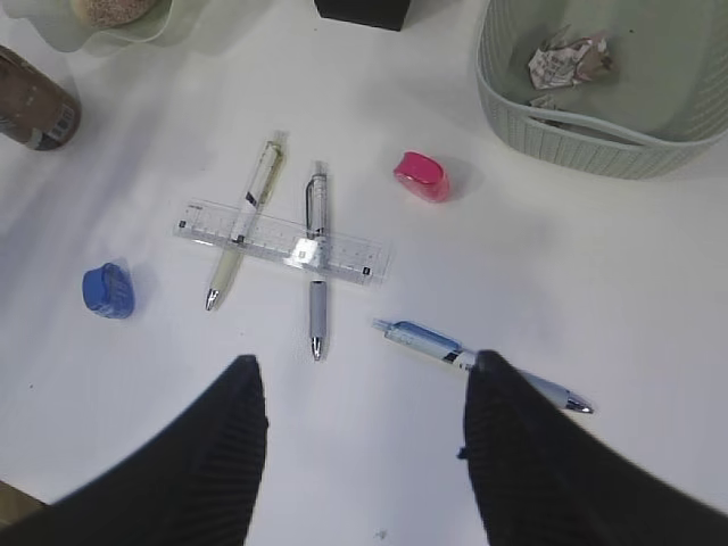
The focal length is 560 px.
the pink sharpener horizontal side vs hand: Right.
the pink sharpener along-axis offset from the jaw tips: 10.4 inches.
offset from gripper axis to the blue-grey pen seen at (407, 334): 1.4 inches to the right, 5.3 inches down.
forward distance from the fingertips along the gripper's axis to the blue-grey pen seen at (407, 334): 8.7 inches.
